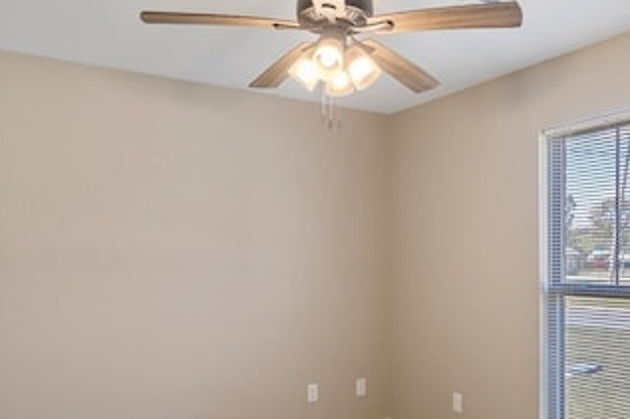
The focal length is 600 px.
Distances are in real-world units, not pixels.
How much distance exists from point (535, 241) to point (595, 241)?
34 cm

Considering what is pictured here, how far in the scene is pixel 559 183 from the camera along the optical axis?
3.34 metres

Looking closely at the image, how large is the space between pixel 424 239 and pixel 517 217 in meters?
0.88

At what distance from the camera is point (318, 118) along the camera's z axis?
14.3ft

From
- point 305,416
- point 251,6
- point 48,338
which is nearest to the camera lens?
point 251,6

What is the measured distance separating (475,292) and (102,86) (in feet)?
8.52

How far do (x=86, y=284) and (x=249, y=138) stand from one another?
1397mm

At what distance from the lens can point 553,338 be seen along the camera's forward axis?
3.30 m

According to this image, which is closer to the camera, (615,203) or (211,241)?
(615,203)

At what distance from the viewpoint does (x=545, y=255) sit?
3.33 metres

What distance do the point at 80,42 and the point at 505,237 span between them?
2.60 meters

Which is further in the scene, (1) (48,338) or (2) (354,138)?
(2) (354,138)

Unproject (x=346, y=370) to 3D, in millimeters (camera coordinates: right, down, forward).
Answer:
(245, 1202, 4331)

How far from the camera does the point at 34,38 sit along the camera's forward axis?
3232mm

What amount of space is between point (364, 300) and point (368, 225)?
1.89 feet

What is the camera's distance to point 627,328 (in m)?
2.93

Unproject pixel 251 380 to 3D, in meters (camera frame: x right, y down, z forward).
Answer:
(-0.42, 1.16, 3.96)

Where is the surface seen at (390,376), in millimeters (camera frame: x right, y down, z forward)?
(594, 1301, 4499)

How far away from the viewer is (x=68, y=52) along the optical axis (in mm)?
3435

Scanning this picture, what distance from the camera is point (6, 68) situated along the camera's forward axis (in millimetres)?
3413

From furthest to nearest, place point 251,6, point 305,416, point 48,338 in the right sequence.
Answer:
point 305,416, point 48,338, point 251,6

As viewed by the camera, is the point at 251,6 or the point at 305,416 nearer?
the point at 251,6

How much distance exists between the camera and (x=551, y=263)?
10.9 feet
